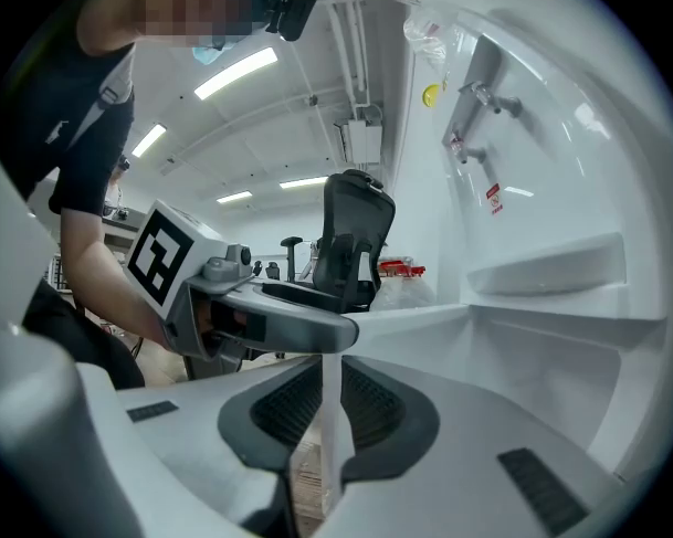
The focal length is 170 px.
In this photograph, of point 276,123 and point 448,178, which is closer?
point 448,178

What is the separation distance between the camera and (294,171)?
12.750 feet

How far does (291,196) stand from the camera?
4.907 meters

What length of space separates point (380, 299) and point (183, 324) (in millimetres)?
563

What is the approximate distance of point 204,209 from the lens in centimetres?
460.1

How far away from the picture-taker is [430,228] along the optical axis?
3.848 ft

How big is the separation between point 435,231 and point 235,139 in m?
3.999

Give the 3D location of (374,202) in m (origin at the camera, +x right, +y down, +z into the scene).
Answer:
(0.214, -0.378, 0.903)

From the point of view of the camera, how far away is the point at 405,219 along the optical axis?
6.739ft

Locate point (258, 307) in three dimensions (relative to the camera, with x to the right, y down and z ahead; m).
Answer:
(-0.050, 0.025, 0.100)

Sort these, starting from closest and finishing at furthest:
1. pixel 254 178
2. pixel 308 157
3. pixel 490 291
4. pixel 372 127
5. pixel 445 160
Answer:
pixel 490 291 → pixel 445 160 → pixel 372 127 → pixel 308 157 → pixel 254 178

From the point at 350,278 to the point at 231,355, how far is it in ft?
2.376

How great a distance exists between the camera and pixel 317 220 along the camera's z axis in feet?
15.919

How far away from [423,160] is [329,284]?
129.2cm

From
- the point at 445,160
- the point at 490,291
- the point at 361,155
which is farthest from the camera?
the point at 361,155

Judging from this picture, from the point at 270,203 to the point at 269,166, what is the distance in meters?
1.755

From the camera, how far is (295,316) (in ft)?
0.344

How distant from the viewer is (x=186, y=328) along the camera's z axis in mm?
85

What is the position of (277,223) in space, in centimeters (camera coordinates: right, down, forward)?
(-186.1, -144.8, 505.0)

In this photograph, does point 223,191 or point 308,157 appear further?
point 223,191

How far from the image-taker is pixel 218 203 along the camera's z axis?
4800 mm

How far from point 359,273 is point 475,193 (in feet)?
2.120

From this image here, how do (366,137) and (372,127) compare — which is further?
(366,137)
